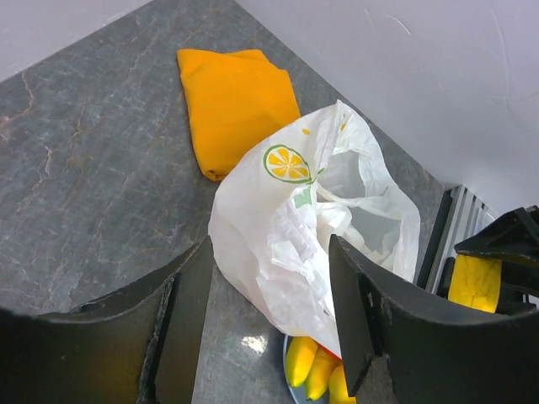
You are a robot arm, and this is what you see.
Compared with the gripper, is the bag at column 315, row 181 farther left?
Nope
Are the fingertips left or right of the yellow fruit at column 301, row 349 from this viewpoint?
left
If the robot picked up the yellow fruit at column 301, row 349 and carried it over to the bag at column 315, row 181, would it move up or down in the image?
up
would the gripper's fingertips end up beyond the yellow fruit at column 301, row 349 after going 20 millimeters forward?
Nope
